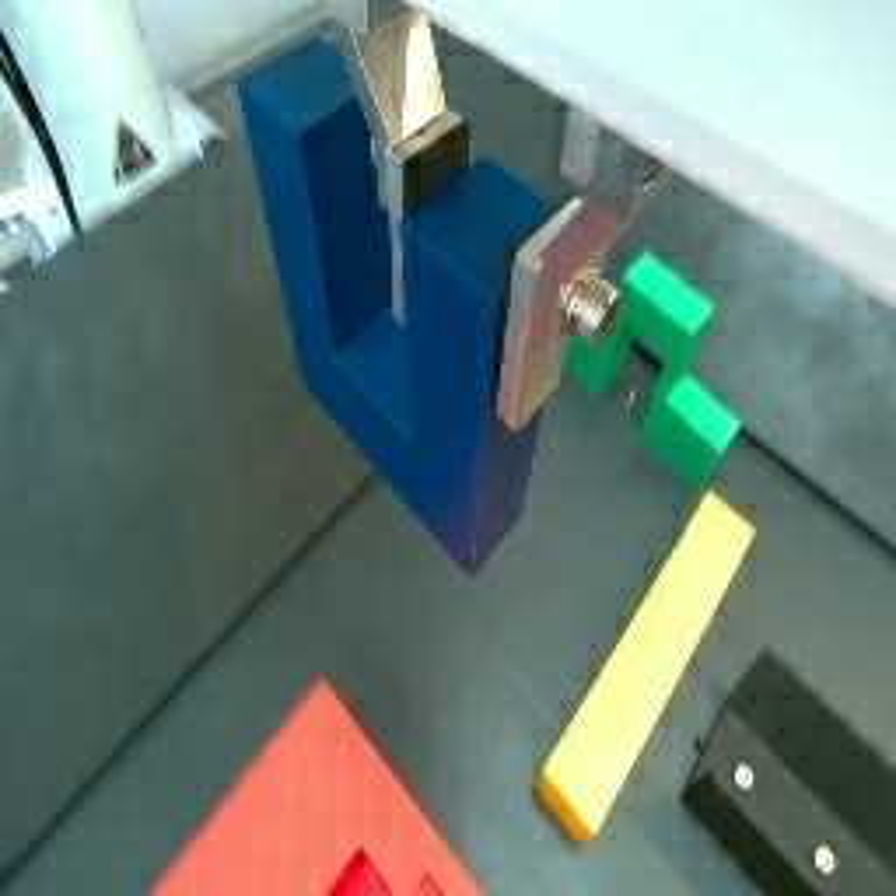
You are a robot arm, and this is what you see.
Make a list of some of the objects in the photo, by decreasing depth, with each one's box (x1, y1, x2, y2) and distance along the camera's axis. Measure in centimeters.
green block: [640, 374, 742, 486]; 42.1 cm
green block: [620, 252, 714, 371]; 39.4 cm
yellow rectangular block: [536, 494, 756, 844]; 31.7 cm
red block: [154, 679, 483, 896]; 28.5 cm

